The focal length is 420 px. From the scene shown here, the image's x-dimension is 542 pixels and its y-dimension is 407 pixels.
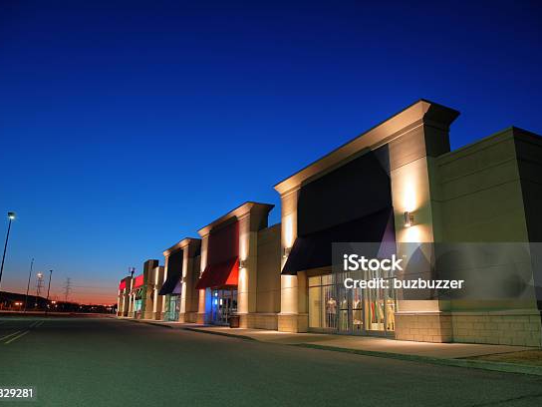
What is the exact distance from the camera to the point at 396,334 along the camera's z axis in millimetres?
15436

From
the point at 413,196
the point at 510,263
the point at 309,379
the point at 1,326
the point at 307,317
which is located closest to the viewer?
the point at 309,379

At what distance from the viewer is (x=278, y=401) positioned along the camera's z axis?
18.6ft

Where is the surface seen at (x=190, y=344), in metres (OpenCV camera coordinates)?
(-2.88, 5.07, 15.29)

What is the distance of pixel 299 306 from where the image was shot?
2223 centimetres

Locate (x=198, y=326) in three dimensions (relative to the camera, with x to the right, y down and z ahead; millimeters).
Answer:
(-5162, 8805, 30388)

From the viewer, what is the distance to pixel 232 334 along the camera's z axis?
20747 millimetres

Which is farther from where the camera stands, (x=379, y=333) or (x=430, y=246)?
(x=379, y=333)

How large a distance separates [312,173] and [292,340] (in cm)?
930

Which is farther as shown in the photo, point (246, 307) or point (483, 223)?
point (246, 307)

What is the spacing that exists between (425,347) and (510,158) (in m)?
6.22

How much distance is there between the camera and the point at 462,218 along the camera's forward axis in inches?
556

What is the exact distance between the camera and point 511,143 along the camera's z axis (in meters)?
12.8

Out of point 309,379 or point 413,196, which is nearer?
point 309,379

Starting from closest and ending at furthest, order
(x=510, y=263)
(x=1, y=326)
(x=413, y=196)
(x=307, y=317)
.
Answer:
(x=510, y=263)
(x=413, y=196)
(x=307, y=317)
(x=1, y=326)

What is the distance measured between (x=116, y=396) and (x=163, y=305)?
157 ft

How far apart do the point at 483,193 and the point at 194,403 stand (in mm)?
11549

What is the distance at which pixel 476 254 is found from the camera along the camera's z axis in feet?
44.4

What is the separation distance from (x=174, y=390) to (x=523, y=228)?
10.7 meters

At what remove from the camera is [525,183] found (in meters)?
12.5

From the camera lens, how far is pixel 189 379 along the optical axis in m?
7.43

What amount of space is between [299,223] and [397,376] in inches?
609

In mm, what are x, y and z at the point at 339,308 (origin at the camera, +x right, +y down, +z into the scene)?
(3258, 5017, 20174)
